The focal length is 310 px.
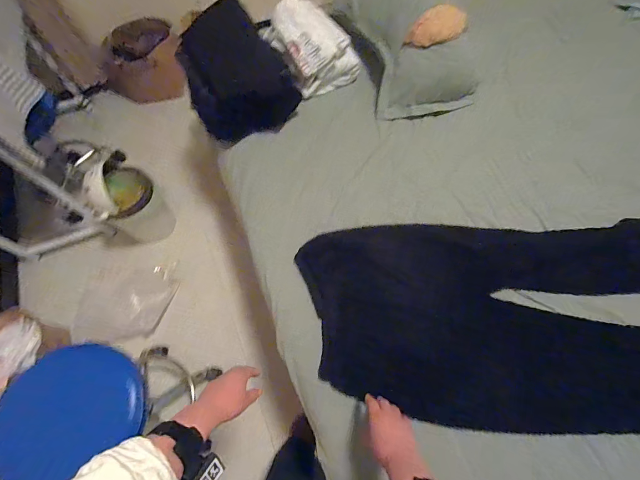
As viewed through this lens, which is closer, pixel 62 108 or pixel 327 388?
pixel 327 388

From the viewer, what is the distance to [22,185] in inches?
60.24

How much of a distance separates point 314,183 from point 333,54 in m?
0.44

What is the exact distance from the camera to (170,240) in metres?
1.45

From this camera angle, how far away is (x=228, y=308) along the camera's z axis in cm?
135.1

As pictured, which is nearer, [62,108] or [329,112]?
[329,112]

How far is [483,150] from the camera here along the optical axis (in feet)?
3.39

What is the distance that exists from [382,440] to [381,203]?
0.65 meters

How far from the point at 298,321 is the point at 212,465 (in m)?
0.41

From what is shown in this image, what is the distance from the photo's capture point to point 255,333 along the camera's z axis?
1291 mm

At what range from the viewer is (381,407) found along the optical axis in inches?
22.44

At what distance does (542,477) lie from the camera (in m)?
0.63

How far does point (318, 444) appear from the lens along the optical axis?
69.2 centimetres

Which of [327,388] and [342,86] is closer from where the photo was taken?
[327,388]

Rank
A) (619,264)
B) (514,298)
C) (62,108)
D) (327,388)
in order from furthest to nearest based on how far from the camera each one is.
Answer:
(62,108), (619,264), (514,298), (327,388)

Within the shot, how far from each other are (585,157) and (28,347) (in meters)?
1.98

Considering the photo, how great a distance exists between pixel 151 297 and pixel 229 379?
100.3 centimetres

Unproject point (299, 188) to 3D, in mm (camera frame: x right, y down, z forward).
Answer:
(-60, -155, 952)

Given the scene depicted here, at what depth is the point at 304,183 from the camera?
3.164 feet

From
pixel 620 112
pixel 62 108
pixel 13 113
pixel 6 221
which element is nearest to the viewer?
pixel 13 113

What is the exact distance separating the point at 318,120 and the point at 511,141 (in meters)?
0.64

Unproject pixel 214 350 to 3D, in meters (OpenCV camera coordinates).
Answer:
(-0.428, 0.453, 1.274)

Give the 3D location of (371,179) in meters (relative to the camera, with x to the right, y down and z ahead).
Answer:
(0.166, -0.190, 0.998)
